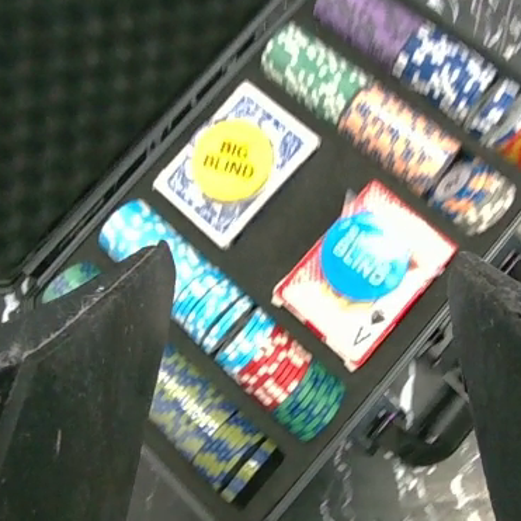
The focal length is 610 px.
Before I do anything, I need to know how wide the yellow Big Blind button at (233, 148) is.
=> Roughly 5.0 cm.
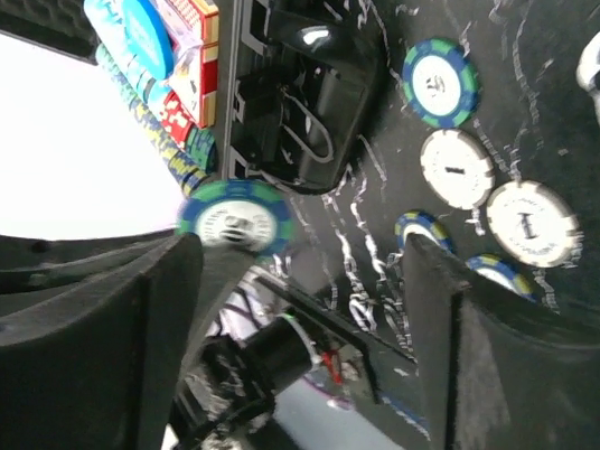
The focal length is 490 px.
Before I do anything, I need to know how wide the white chip at (455, 159) is.
=> Roughly 3.8 cm.
